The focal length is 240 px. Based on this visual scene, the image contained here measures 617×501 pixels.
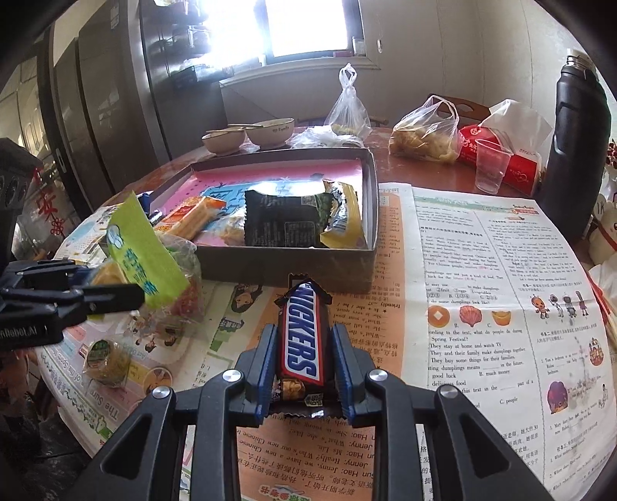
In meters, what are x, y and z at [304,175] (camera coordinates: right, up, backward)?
(-0.003, 0.128, -0.304)

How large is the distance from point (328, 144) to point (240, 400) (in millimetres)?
390

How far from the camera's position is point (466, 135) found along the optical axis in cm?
31.9

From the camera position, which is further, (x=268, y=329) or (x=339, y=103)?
(x=339, y=103)

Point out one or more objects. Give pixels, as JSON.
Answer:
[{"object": "bright window", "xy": [304, 27]}]

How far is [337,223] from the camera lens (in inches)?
6.51

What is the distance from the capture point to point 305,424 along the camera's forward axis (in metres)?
0.107

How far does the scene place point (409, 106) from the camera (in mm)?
972

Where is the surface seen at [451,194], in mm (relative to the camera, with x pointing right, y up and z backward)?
(192, 100, -259)

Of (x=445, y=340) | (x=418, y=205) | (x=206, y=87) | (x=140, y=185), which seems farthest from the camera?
(x=206, y=87)

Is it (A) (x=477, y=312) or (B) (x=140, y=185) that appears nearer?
(A) (x=477, y=312)

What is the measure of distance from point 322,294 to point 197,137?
1.233 meters

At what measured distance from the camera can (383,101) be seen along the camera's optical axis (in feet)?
3.261

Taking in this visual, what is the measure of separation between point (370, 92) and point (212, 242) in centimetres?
127.6

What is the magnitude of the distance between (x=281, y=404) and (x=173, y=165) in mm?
682

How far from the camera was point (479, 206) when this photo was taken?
233 mm

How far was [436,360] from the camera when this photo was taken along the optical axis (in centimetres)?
12.2

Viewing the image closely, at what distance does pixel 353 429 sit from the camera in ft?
0.333
